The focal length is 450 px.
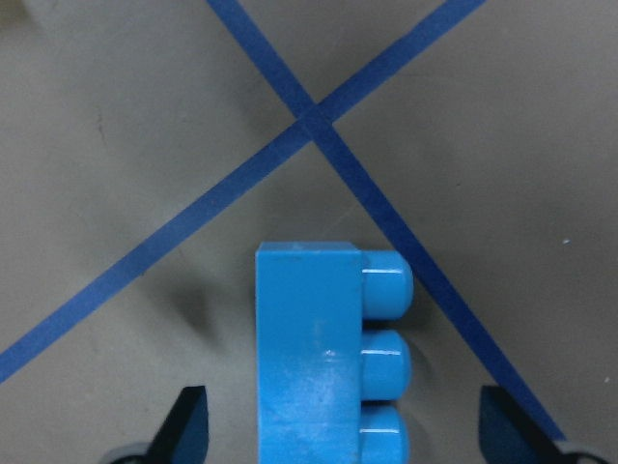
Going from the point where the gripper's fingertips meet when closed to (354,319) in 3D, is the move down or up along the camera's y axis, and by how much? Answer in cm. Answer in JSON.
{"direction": "up", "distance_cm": 2.7}

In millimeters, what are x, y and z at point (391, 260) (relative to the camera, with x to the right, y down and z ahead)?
(30, 10, 167)

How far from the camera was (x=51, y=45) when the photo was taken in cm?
17.7

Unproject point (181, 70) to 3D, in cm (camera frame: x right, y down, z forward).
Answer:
(-5.2, -6.6, 17.9)

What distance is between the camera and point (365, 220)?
7.39 inches

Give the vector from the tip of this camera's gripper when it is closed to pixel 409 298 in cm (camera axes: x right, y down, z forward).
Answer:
(2.5, -3.3, 0.9)

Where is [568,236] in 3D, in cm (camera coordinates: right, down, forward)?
(11.0, 0.1, 19.1)

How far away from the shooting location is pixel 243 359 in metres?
0.19

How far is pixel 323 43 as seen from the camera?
0.18 meters

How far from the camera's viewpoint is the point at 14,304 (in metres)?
0.18

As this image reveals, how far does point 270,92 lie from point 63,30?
0.09 metres

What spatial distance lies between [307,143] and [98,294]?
0.11m

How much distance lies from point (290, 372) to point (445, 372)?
7.5 cm

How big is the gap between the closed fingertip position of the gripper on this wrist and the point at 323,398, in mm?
9

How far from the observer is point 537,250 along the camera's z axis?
0.627ft

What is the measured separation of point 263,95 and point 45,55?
87 millimetres

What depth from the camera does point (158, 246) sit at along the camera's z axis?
0.608ft

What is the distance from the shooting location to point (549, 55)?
0.604 feet

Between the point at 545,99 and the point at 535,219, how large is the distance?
5.0 cm

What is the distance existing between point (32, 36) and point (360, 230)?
0.500 ft

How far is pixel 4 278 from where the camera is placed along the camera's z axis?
0.18 meters

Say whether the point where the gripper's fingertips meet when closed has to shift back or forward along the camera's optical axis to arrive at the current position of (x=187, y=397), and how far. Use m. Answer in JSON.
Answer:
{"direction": "back", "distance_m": 0.023}
